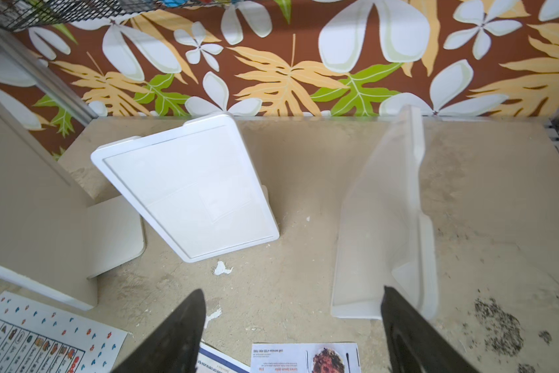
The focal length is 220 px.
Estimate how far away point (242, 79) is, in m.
0.510
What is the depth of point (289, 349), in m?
0.300
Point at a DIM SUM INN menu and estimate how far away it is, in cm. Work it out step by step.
Position in the image: (336, 357)
Edges: (251, 357), (358, 357)
Size in pixels = 358 - 251 = 107 px
True size ≈ 14.2 cm
Distance = focal length · true size / size in pixels = 220 · 14.2 / 107 = 29.2 cm
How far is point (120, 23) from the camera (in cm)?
45.6
